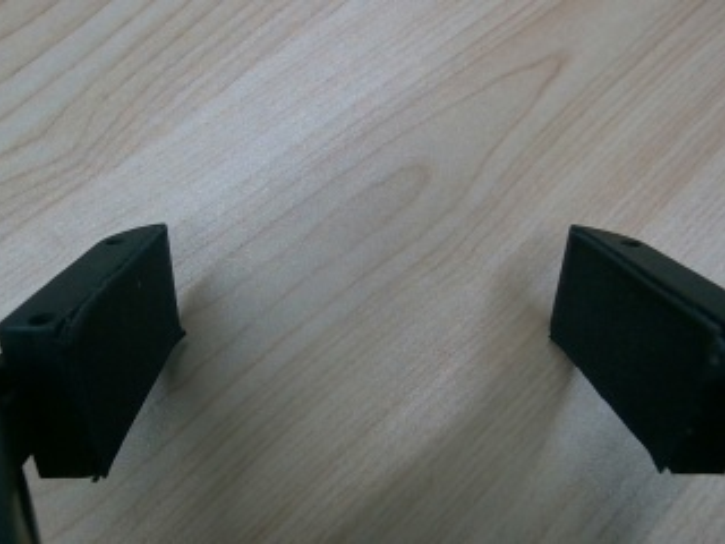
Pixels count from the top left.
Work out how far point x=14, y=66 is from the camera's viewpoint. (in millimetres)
115 mm
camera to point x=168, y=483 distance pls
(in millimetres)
89 mm
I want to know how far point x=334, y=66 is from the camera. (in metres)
0.121 m
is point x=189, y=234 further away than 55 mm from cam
Yes
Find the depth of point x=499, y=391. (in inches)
3.9 in
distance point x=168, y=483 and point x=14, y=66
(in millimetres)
106 mm
